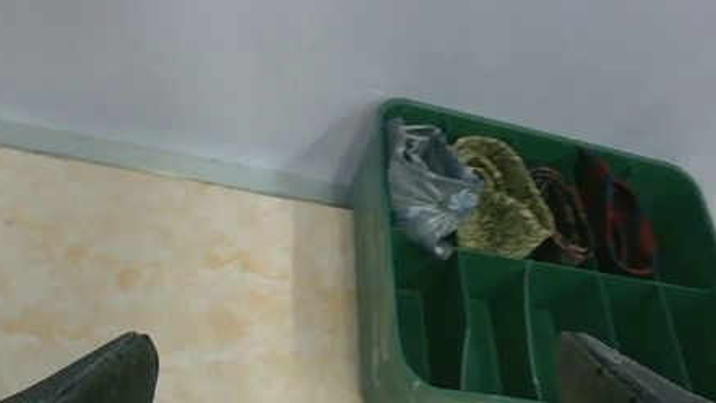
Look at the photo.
Ignoring sideways offset, the green compartment box at (439, 348) is ahead of the fingertips along the gripper's axis by 19.4 centimetres.
With respect to the gripper tips, the lateral displacement of the green compartment box at (439, 348) is 6.1 centimetres to the right.
Distance from the fingertips to the green fabric at (505, 228): 37.2 centimetres.
